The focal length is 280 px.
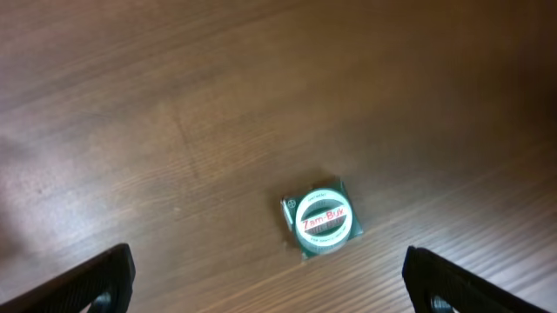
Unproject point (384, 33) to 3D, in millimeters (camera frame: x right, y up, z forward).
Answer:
(124, 140, 320)

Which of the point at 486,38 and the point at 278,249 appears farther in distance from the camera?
the point at 486,38

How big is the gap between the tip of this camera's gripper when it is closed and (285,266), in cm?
22.5

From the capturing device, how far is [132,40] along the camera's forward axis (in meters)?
0.301

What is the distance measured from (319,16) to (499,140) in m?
0.252

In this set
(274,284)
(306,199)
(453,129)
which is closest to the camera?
(306,199)

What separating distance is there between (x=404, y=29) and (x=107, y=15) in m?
0.329

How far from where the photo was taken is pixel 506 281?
319mm

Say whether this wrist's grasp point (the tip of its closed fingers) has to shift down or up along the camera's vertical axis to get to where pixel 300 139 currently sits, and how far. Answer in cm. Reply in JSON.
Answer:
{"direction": "up", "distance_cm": 5.2}

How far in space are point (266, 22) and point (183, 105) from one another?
0.426 ft

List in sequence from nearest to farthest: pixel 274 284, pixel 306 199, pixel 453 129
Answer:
1. pixel 306 199
2. pixel 274 284
3. pixel 453 129

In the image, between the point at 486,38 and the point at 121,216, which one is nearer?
the point at 121,216

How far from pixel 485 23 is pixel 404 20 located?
0.099 meters

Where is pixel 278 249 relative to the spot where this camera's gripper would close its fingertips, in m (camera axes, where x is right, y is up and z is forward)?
(0.003, -0.065, 0.208)

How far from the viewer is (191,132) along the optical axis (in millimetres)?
301

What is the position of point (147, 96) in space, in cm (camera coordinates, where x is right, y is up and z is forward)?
(-13.7, 6.3, 29.9)

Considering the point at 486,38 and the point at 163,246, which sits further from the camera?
the point at 486,38

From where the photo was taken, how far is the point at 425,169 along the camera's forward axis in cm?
31.7

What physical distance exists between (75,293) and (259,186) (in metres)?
0.239

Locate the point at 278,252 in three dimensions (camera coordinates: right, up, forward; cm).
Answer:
(0.3, -10.4, 30.3)

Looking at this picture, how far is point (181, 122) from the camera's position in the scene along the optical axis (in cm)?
30.1

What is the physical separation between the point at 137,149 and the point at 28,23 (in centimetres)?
17.5

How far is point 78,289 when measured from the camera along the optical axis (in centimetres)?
6.7

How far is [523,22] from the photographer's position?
0.332 metres

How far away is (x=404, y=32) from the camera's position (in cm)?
32.2

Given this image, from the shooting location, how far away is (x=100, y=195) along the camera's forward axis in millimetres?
292

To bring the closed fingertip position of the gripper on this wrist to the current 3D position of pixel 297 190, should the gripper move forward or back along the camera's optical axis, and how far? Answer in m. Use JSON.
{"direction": "forward", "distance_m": 0.211}
